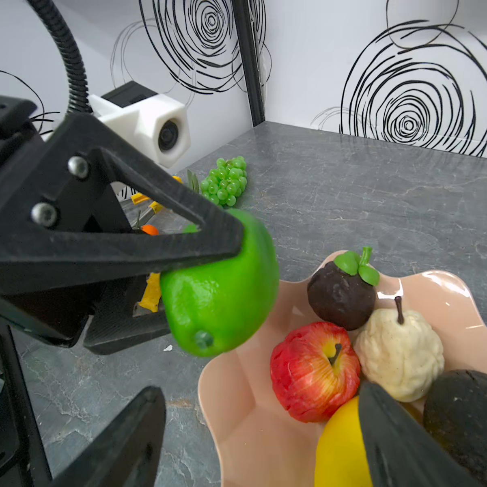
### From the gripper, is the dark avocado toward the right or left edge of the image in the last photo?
right

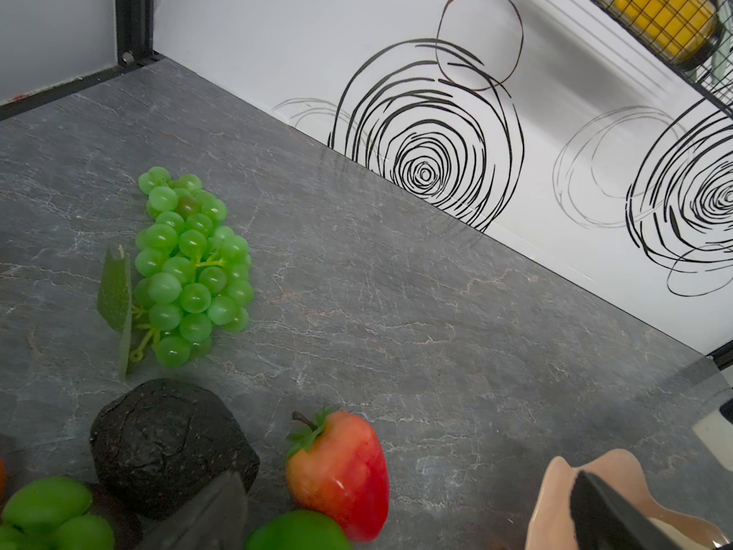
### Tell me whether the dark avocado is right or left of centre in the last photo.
left

